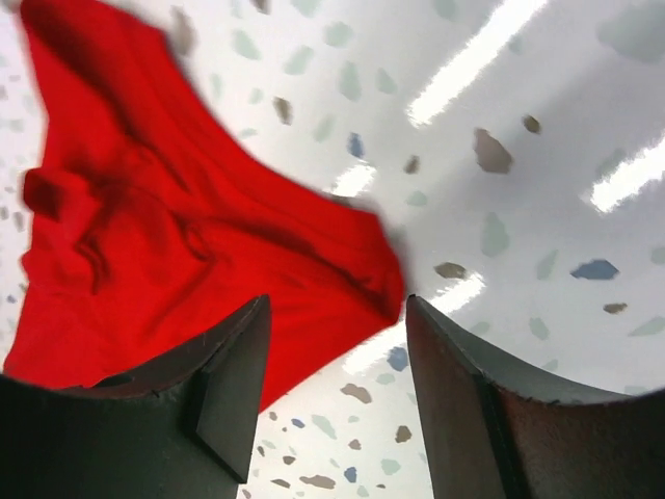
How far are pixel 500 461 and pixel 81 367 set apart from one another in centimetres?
41.3

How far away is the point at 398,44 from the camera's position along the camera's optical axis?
0.536 ft

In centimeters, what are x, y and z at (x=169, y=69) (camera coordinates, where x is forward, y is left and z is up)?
(20.7, 8.7, 9.6)

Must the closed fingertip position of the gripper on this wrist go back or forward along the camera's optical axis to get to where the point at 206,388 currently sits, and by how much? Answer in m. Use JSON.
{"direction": "back", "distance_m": 0.071}

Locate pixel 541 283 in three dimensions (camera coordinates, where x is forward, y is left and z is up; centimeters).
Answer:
(17.3, -8.6, -1.2)

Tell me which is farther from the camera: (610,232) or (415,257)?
(415,257)

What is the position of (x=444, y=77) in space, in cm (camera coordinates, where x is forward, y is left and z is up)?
(16.1, -4.1, 7.1)

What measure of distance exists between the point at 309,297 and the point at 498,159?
112mm

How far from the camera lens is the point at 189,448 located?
0.232 feet

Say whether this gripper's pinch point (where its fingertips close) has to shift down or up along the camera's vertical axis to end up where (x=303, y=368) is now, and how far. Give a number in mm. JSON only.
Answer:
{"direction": "down", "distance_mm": 49}

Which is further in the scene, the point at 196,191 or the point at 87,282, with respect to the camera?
the point at 87,282

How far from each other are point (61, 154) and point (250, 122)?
0.146 metres

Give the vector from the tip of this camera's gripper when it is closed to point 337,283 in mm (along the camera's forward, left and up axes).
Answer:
(53, 0, 4)

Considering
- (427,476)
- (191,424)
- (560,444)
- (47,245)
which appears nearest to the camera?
(560,444)

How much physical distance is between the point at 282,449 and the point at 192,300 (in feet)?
0.425

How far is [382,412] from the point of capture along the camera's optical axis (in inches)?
9.47

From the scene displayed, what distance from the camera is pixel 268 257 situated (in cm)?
21.4

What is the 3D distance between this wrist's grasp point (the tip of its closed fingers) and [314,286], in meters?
0.060

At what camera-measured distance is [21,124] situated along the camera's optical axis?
0.290 metres

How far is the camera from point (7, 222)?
35.0cm

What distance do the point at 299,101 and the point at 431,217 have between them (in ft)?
0.269

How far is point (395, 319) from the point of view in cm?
19.9

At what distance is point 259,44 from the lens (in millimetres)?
189

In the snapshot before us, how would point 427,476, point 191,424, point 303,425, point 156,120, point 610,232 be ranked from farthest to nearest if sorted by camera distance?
point 303,425 > point 427,476 > point 156,120 > point 610,232 > point 191,424

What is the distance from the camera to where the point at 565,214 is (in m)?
0.160

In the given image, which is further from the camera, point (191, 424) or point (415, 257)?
point (415, 257)

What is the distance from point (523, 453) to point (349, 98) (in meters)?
0.159
